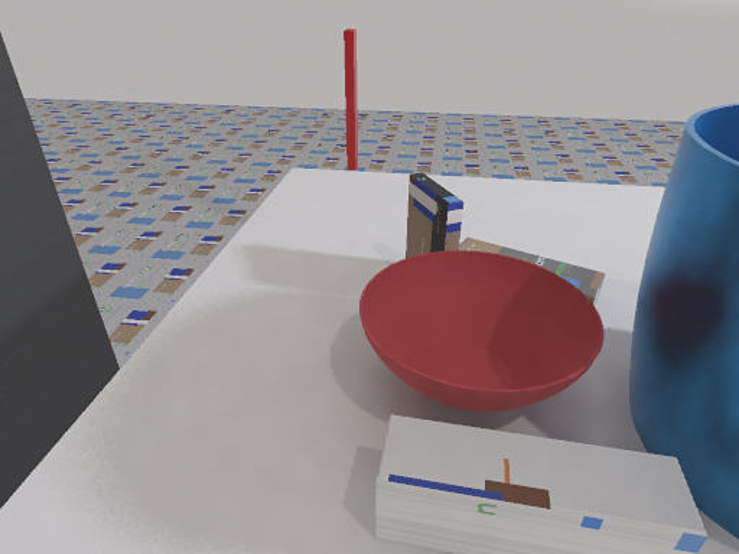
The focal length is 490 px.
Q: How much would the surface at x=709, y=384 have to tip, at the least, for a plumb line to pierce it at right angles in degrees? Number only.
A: 85
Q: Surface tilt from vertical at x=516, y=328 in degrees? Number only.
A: 44
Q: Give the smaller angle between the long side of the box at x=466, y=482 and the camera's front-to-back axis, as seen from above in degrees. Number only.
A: 79
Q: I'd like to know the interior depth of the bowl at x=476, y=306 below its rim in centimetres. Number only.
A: 4
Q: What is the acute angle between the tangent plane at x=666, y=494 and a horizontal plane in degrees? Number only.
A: 0
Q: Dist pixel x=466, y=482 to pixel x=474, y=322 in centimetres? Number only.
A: 12
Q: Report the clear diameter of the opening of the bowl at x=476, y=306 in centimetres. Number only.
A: 11
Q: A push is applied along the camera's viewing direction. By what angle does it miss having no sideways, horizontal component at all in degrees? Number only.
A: 58
